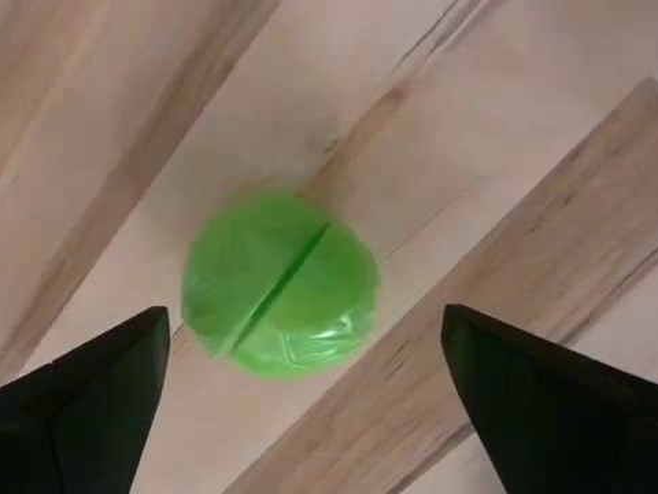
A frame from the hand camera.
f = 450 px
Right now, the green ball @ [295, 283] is 14 mm from the gripper tips.
